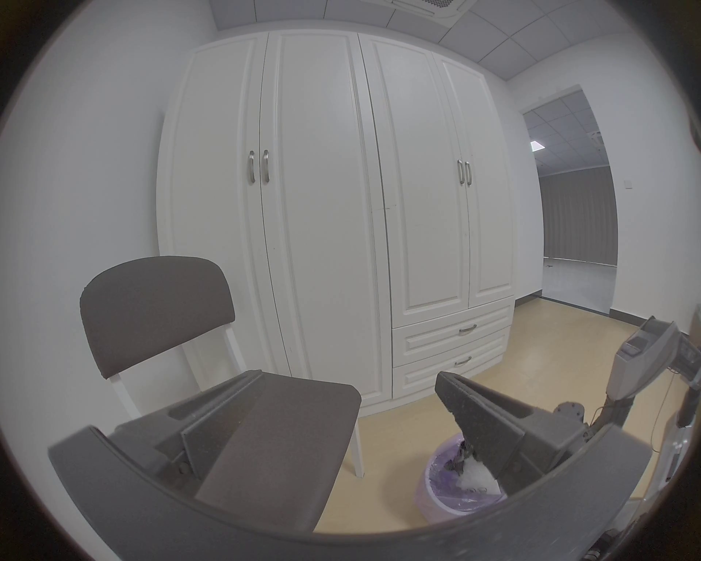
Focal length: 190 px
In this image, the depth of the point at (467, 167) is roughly 664 millimetres.
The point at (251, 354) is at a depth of 601 millimetres.
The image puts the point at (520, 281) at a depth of 1611 millimetres.
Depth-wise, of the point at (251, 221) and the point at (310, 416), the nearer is the point at (310, 416).
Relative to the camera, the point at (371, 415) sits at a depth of 774 millimetres.
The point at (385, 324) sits 695 millimetres from the camera.
